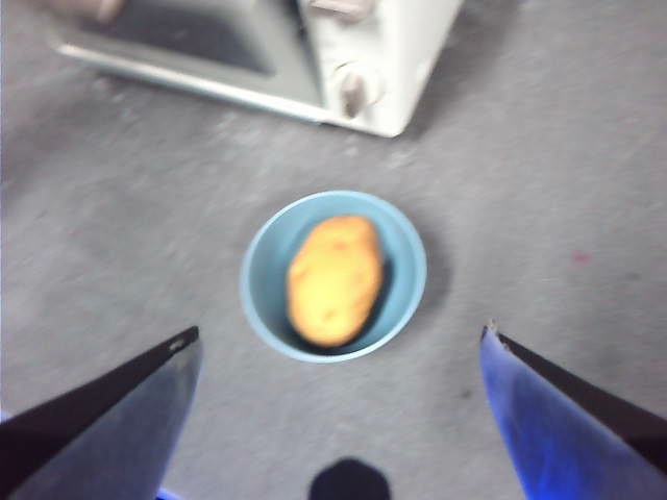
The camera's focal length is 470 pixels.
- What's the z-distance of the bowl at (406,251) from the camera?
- 32.8 cm.
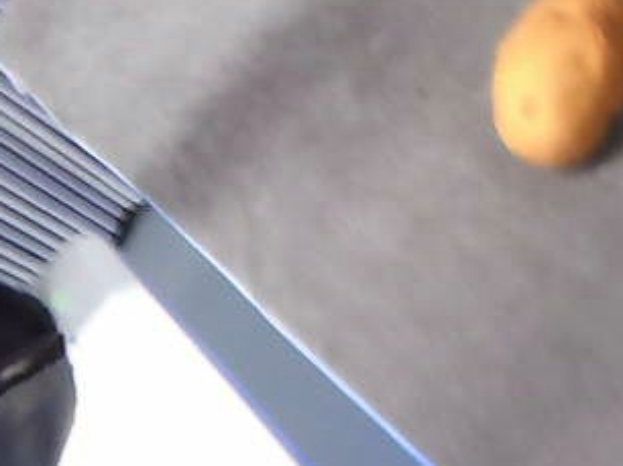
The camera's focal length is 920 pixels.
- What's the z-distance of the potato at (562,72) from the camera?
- 41.2 cm.
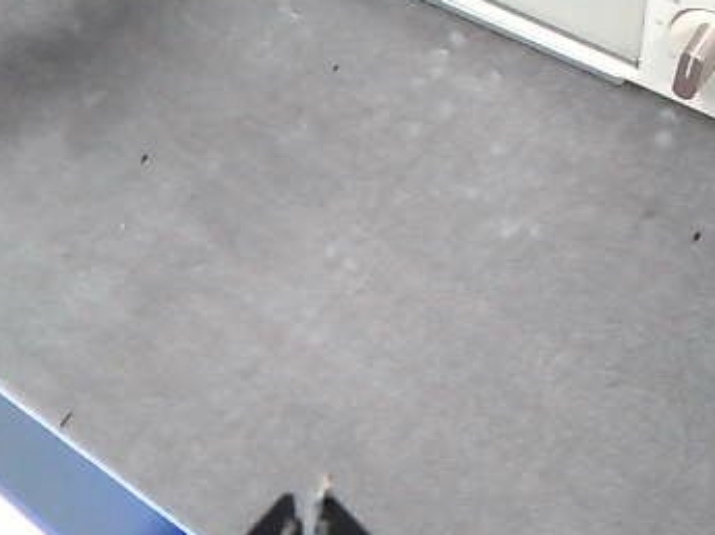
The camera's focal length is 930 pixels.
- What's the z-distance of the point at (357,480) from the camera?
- 44.4 cm.
